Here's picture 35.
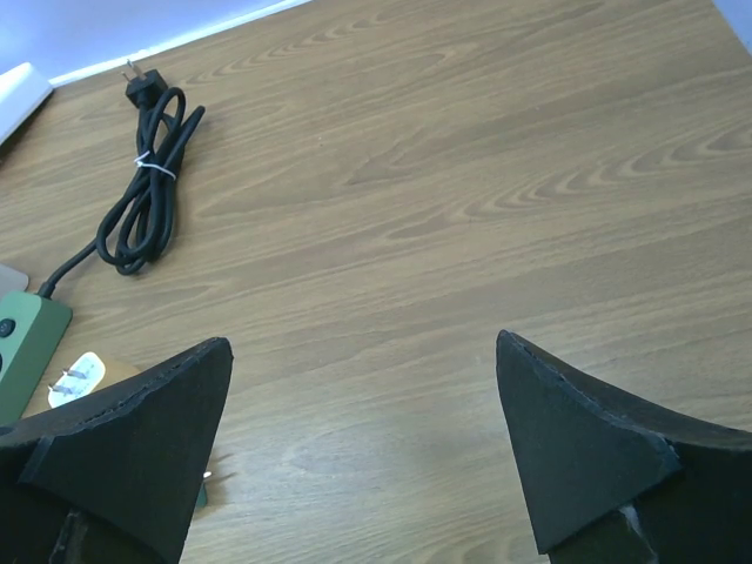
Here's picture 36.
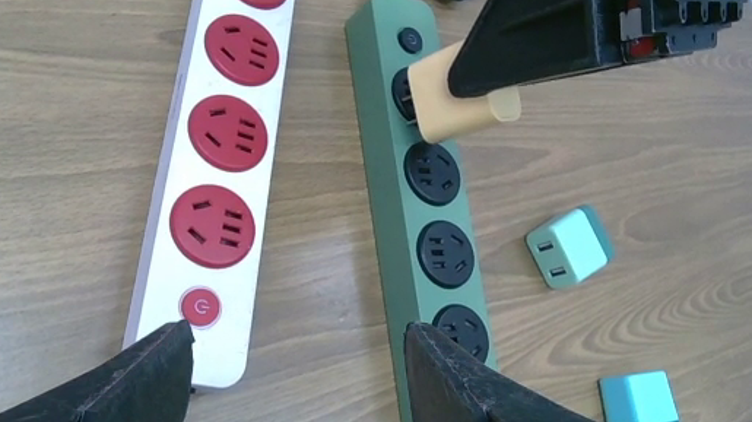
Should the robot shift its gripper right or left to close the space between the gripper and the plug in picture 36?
right
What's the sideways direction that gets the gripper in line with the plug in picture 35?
left
